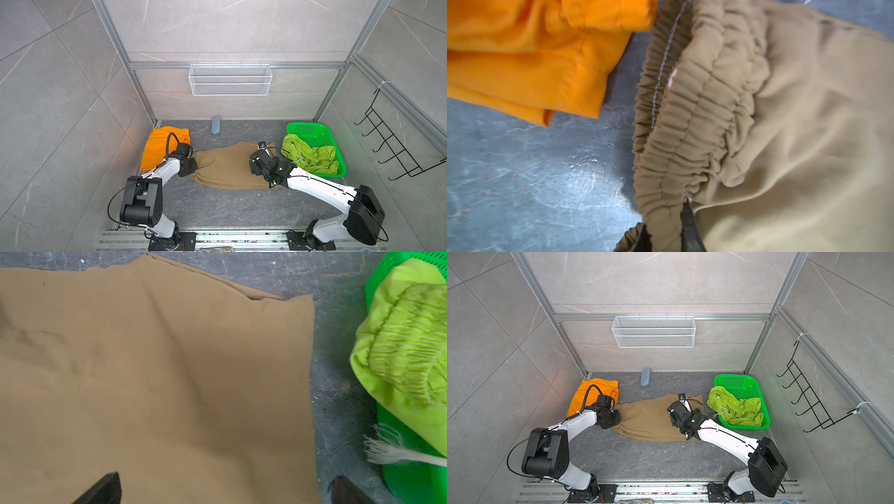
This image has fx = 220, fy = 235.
> To point the jaws dead-on at the lime green shorts near column 425, row 355, how much should they move horizontally and vertically in the tool frame?
Right: 0.16 m, up: 0.02 m
> Along the gripper's pointing direction, how far is the fingertip plane from the lime green shorts near column 425, row 355?
About 0.09 m
